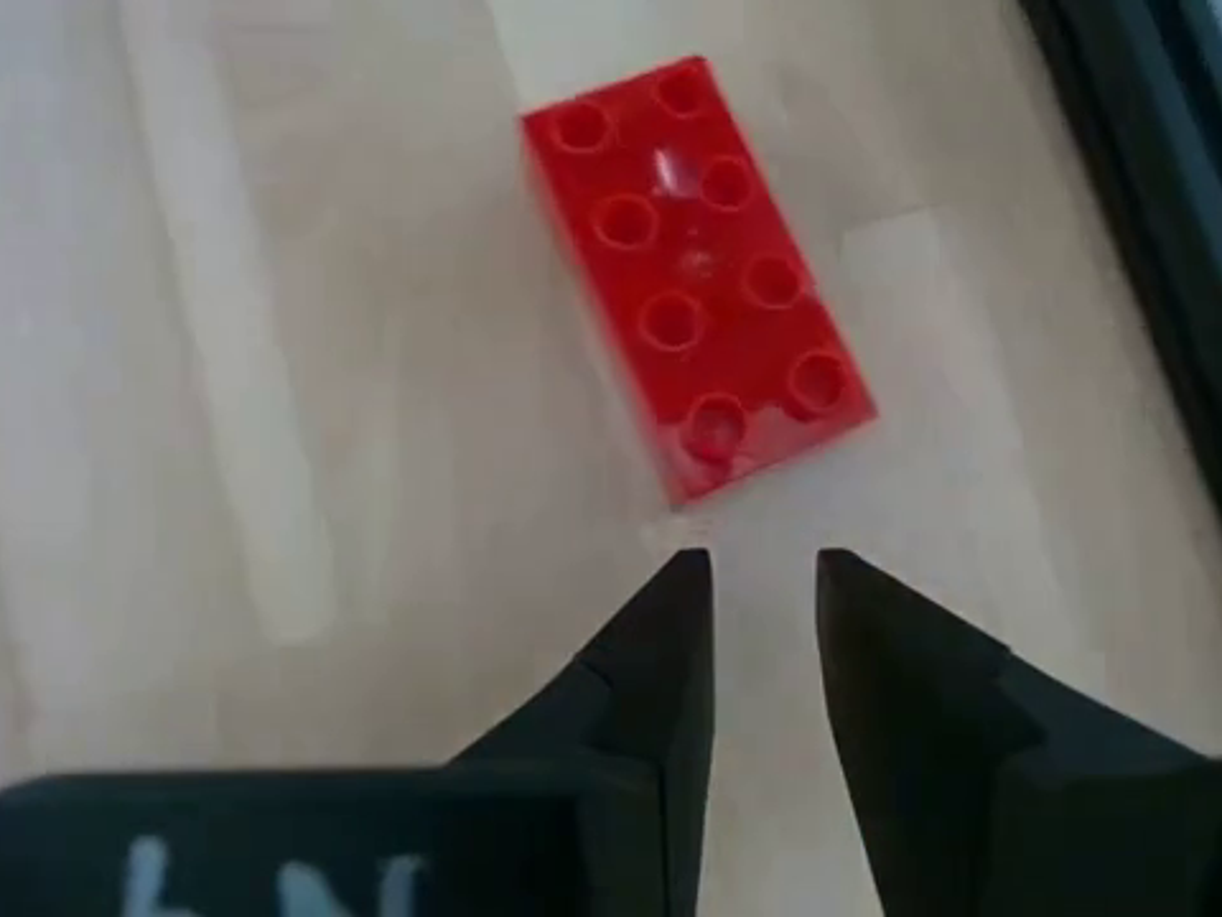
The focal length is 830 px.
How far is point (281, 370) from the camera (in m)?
0.13
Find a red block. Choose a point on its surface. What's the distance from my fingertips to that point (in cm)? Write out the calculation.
Where the fingertips would meet: pixel (769, 601), depth ≈ 10.9 cm
Red block: pixel (693, 266), depth ≈ 12.5 cm
Forward = object depth - fingertip depth = 12.5 - 10.9 = 1.6 cm
Right of the fingertips ≈ -1.0 cm
Down from the fingertips ≈ -4.8 cm
Straight-line distance = √(forward² + right² + down²) = √(1.6² + (-1.0)² + (-4.8)²) = 5.2 cm
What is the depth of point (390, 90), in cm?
14.4
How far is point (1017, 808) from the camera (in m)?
0.06
